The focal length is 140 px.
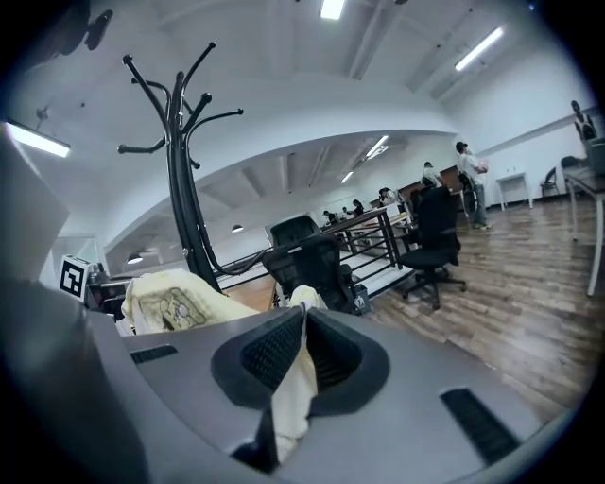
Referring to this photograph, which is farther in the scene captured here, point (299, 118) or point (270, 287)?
point (299, 118)

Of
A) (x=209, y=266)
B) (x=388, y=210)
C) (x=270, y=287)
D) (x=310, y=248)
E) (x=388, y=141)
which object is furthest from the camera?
(x=388, y=141)

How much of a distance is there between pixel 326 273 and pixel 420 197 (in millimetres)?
1613

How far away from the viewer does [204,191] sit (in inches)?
162.57

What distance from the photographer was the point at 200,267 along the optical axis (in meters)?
0.229

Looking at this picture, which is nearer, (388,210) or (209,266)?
(209,266)

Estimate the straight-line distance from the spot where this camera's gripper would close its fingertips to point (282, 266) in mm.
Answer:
825

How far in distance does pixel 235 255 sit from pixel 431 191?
7.073 metres

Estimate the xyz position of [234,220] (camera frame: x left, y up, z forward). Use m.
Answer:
(3.317, 0.931, 6.359)

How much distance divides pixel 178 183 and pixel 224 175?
178.0 centimetres

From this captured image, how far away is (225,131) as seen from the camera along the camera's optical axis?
4.807 ft

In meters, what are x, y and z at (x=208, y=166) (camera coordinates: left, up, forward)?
(1.180, 0.901, 1.443)

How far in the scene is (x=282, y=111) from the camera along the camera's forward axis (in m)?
1.563

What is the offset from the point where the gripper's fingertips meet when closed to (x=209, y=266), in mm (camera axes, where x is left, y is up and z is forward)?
(174, 4, 133)

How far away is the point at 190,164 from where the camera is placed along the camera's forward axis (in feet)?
0.802

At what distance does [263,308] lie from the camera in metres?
0.720

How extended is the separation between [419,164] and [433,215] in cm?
376.1

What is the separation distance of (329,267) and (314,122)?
6.243 feet

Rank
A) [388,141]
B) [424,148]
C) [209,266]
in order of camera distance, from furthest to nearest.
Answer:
[388,141] > [424,148] > [209,266]

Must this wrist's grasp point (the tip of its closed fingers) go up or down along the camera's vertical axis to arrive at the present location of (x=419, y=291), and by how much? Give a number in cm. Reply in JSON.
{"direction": "down", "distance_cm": 51.7}

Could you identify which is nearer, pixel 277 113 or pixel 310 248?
pixel 310 248

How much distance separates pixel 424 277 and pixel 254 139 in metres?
2.527

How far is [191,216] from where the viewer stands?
0.230 metres

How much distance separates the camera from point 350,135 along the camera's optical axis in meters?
1.718

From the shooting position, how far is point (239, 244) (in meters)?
6.423

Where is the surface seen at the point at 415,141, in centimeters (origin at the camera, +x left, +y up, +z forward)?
(-350.8, 314.3, 330.2)

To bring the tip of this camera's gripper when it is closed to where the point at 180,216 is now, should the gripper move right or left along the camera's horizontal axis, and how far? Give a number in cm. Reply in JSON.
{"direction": "left", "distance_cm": 22.8}
